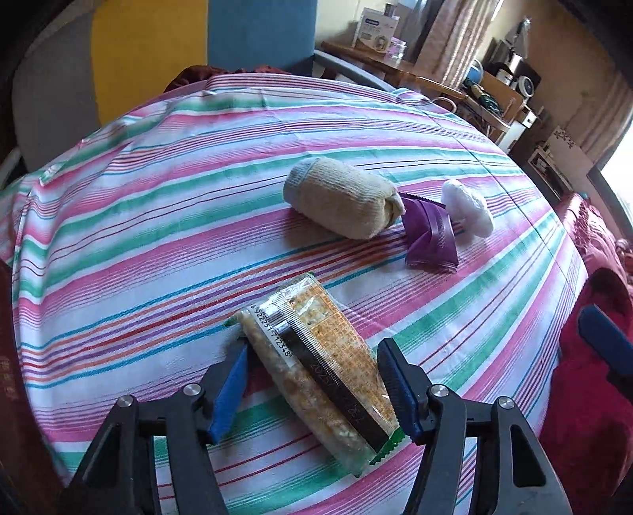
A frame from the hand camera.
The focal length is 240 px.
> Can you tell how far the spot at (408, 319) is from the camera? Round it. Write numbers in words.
Fifteen centimetres.
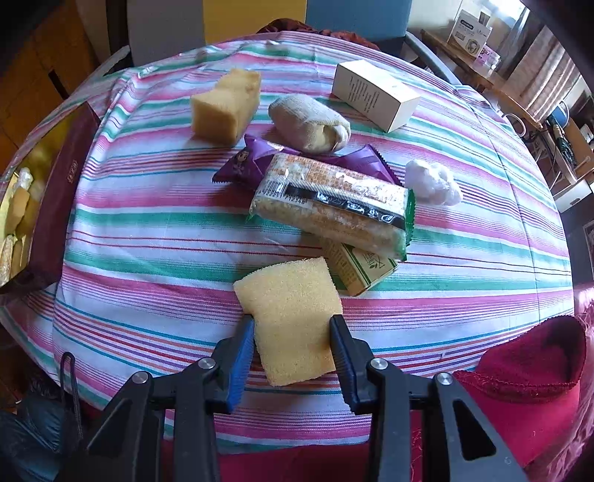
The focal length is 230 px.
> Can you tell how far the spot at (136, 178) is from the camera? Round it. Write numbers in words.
Nineteen centimetres.
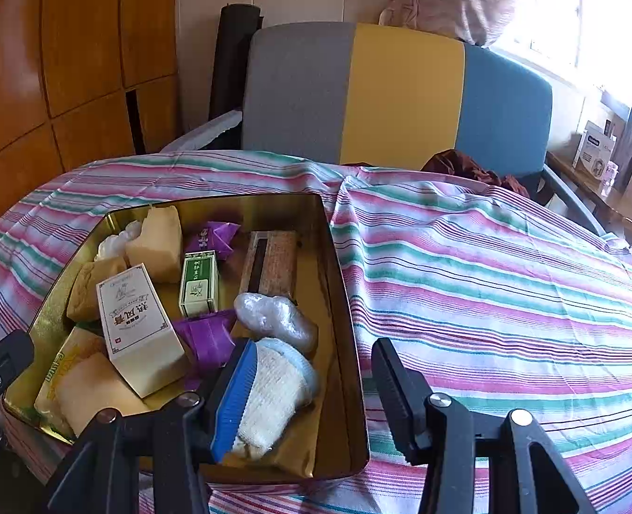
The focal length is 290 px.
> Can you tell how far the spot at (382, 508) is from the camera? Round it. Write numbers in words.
Thirteen centimetres.
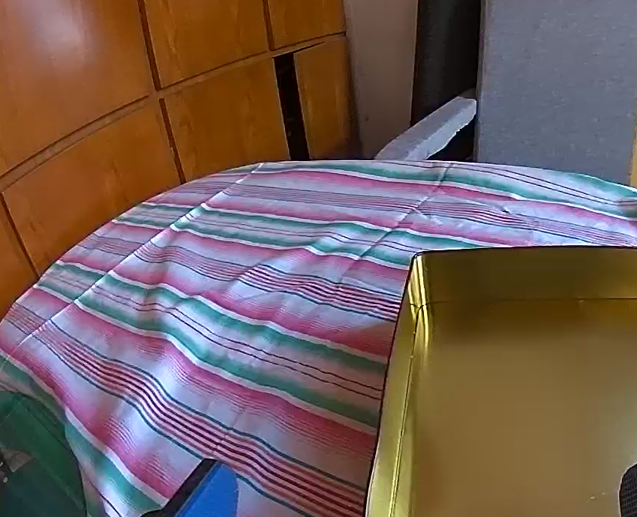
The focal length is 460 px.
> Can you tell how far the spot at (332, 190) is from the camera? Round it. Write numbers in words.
Sixty-two centimetres.
